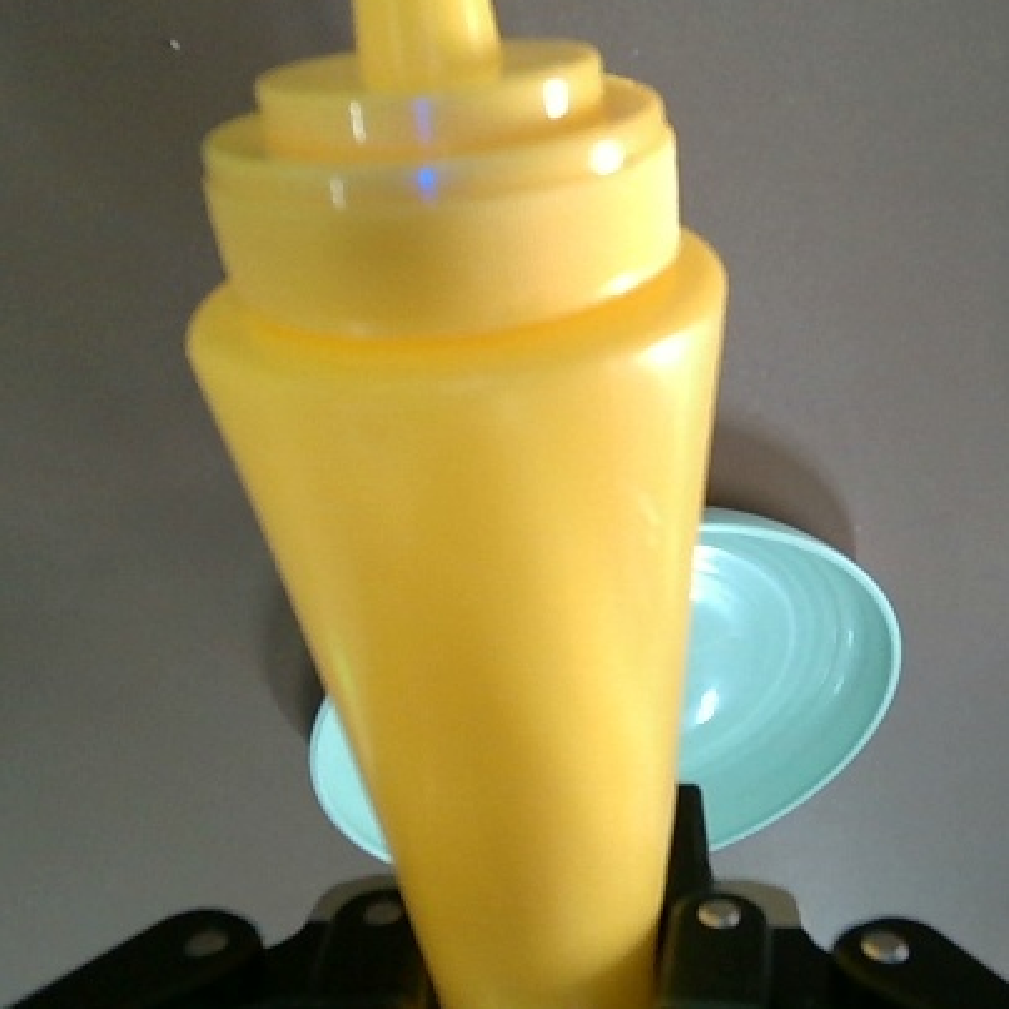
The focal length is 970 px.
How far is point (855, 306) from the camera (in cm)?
26.7
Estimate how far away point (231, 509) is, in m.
0.263
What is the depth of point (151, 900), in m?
0.374
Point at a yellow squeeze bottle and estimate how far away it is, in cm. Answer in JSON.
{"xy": [456, 339], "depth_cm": 6.4}
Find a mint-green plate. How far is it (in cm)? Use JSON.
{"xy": [797, 652], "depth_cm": 35.2}
